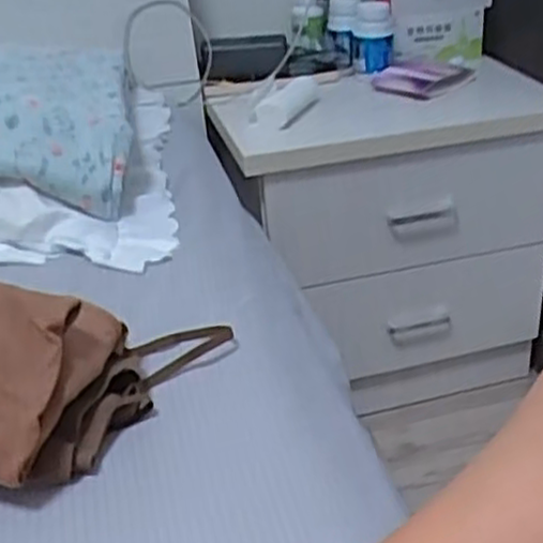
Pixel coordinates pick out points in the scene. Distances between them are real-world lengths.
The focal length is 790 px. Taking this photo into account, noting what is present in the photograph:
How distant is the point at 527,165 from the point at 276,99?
1.196 ft

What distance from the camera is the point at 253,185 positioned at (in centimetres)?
101.1

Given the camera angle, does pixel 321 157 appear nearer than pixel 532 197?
Yes

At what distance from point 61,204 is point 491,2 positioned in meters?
0.803

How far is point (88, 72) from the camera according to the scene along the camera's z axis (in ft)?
3.298

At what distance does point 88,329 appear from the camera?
55.3 centimetres

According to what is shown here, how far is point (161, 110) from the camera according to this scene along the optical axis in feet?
3.679

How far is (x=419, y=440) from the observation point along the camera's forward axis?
1.229 metres

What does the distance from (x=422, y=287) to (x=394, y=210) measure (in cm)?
14.4

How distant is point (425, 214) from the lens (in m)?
1.094

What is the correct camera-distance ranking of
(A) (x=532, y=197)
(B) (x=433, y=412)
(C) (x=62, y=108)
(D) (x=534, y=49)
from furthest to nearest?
(D) (x=534, y=49)
(B) (x=433, y=412)
(A) (x=532, y=197)
(C) (x=62, y=108)

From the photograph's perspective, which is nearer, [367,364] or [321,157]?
[321,157]

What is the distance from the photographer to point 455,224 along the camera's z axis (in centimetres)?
111.5

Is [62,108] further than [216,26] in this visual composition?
No

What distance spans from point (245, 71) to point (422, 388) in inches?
22.74

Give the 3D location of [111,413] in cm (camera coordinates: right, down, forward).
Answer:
(-10.7, 9.6, 53.6)

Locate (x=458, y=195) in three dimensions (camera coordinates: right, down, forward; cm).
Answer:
(26.1, -10.6, 108.9)

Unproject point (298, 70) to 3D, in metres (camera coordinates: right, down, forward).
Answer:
(0.042, -0.307, 1.225)

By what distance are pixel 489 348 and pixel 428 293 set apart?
7.04 inches

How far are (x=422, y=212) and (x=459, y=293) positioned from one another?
16.6 cm

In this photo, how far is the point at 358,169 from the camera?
1035mm

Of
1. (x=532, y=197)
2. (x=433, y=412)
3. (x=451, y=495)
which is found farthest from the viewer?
(x=433, y=412)

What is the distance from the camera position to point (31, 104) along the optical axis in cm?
82.9
